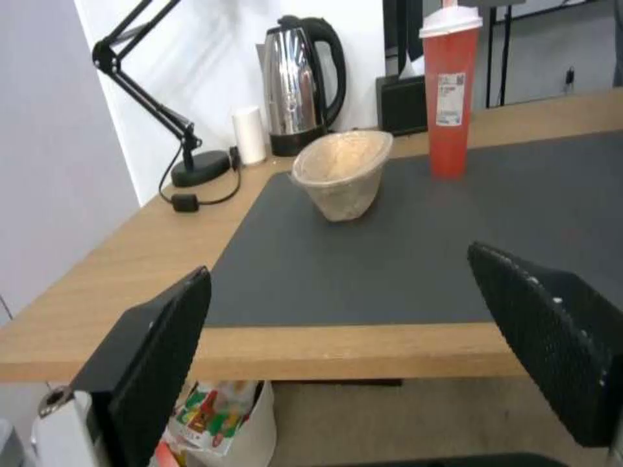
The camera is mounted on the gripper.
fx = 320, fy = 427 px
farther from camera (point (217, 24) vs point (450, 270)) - Point (217, 24).
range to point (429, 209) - 458 mm.
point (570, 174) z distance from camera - 470 mm.
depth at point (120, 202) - 1046 mm.
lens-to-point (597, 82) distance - 2721 mm.
